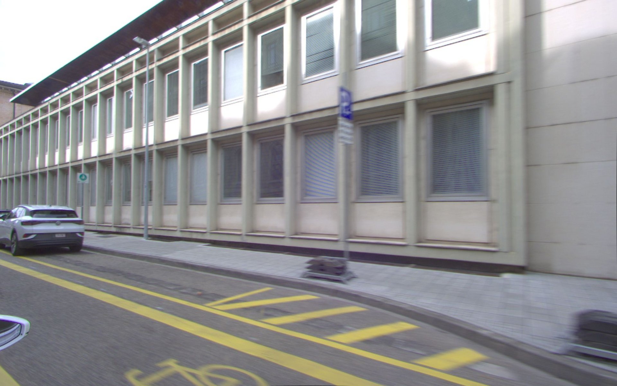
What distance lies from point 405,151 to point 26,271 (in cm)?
978

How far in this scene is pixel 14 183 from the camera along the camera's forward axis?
27981mm

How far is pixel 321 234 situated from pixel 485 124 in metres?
5.15

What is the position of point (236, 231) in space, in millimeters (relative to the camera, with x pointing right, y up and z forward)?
(-2707, -1161, 11799)

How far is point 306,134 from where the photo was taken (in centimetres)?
1006

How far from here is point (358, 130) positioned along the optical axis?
9.06m

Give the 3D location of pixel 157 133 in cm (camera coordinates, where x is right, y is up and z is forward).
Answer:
(-698, 289, 1454)

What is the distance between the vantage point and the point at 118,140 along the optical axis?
16.8 meters

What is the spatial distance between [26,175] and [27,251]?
20286 millimetres

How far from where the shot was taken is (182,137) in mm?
13410

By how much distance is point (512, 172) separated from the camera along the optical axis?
21.8ft

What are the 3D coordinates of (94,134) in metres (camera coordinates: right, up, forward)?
(-12.94, 3.74, 19.09)

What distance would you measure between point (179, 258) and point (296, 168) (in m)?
4.41

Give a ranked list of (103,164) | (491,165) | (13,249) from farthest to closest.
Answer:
(103,164) → (13,249) → (491,165)

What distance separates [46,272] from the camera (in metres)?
7.53

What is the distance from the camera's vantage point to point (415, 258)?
25.9 ft

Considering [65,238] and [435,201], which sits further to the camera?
[65,238]

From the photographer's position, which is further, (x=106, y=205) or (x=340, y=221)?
(x=106, y=205)

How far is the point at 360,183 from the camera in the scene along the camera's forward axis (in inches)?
353

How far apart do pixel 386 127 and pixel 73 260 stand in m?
10.0

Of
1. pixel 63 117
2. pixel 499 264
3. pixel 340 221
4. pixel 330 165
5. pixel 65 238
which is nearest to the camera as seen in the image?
pixel 499 264

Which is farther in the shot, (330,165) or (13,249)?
(13,249)

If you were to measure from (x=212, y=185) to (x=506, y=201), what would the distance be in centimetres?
971
